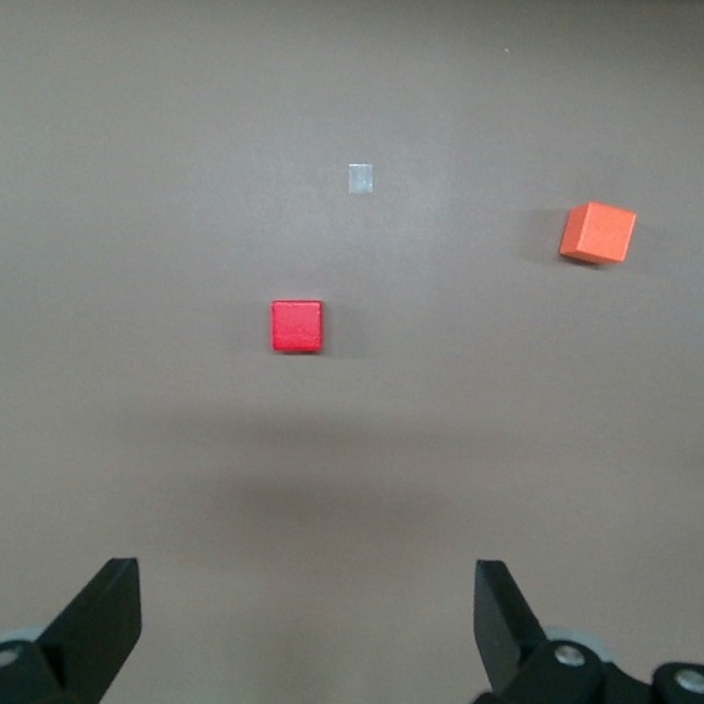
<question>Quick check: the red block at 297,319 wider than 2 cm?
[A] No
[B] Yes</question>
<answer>[B]</answer>
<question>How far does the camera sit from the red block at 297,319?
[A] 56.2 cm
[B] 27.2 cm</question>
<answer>[A]</answer>
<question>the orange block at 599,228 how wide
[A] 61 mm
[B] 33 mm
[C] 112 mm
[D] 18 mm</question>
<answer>[A]</answer>
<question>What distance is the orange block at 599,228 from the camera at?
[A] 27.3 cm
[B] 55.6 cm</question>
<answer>[B]</answer>
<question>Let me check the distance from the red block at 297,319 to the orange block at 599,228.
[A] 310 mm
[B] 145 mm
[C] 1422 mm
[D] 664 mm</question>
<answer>[A]</answer>
